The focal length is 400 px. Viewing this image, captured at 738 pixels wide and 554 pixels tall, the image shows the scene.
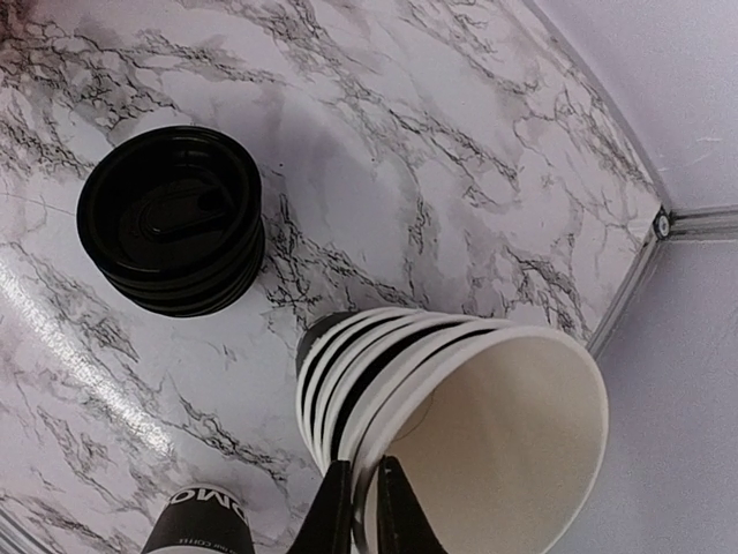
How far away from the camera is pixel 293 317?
0.275 m

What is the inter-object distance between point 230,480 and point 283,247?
181 millimetres

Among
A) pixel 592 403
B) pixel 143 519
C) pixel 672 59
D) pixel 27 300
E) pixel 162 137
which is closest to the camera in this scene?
pixel 592 403

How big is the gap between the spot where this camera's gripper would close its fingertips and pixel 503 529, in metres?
0.081

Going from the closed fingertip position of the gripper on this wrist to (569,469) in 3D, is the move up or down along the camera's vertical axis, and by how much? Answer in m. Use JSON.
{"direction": "down", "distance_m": 0.024}

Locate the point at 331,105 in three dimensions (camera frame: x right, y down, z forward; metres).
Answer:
(-0.021, -0.126, 0.280)

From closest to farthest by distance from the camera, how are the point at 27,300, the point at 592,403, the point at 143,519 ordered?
the point at 592,403 → the point at 27,300 → the point at 143,519

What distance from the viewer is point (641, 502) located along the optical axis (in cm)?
24.5

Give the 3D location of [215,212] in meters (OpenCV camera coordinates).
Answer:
(-0.069, -0.029, 0.181)

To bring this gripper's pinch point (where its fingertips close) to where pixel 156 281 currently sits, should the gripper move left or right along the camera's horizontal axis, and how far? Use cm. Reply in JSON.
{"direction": "left", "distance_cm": 8.5}

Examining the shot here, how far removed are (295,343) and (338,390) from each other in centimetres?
15.3

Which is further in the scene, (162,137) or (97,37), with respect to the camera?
(97,37)

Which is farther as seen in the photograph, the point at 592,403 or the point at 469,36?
the point at 469,36

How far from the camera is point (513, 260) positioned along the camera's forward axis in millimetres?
324

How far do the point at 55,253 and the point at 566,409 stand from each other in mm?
318

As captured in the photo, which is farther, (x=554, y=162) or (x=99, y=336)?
(x=554, y=162)

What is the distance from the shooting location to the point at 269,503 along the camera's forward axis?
271mm

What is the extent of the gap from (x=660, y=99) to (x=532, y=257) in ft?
0.849

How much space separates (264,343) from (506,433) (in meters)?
0.176

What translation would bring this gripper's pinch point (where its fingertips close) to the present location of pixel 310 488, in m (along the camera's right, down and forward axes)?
(-0.039, 0.116, 0.186)

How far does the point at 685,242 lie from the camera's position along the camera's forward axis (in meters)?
0.398

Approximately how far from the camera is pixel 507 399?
150 millimetres

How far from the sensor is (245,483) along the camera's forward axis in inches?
10.46

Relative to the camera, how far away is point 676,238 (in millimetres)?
415

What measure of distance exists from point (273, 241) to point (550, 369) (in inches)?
7.90

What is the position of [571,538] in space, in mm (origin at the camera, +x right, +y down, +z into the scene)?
(193, 241, 271)

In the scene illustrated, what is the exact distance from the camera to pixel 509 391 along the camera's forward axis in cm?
14.8
